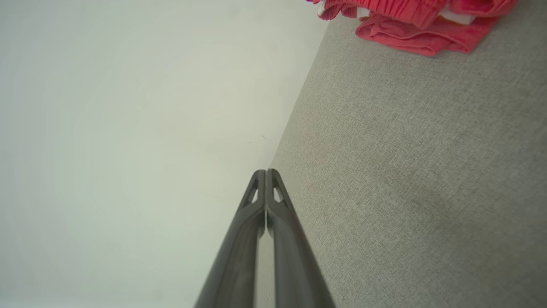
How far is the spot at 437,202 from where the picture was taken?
14.3 cm.
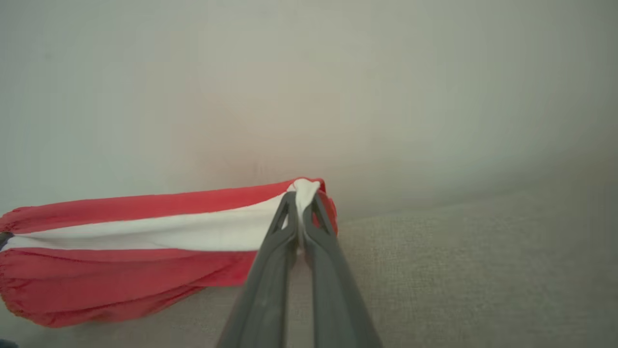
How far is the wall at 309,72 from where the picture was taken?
28.0 cm.
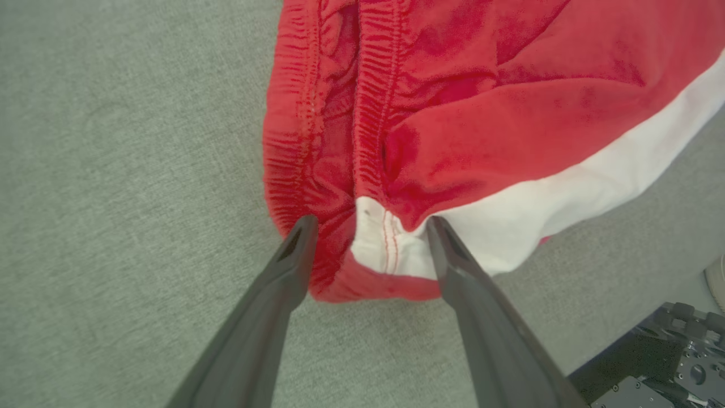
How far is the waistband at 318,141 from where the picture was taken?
11.9 cm.
